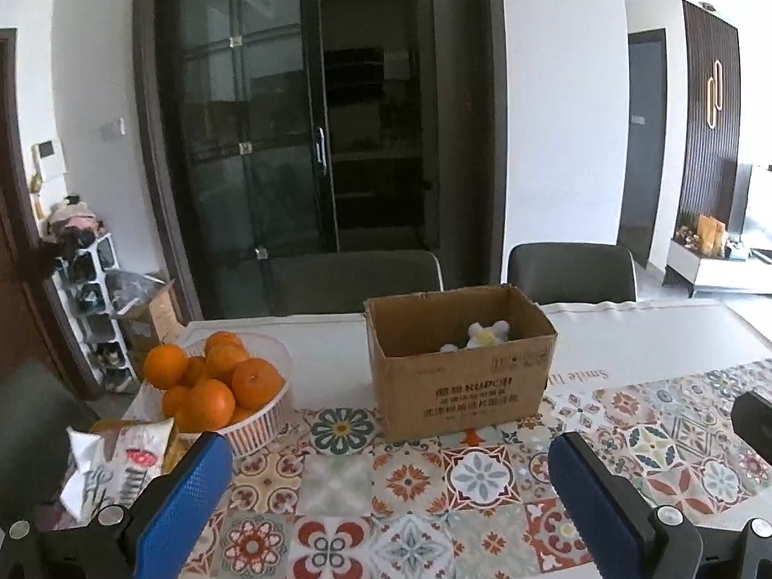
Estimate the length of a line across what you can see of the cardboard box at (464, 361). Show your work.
Physical size ≈ 20.4 cm
Opposite edges: (456, 290), (472, 427)
Size in pixels = √((472 - 456)² + (427 - 290)²) = 138 px
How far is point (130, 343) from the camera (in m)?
1.639
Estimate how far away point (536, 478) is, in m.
0.446
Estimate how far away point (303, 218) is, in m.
1.647
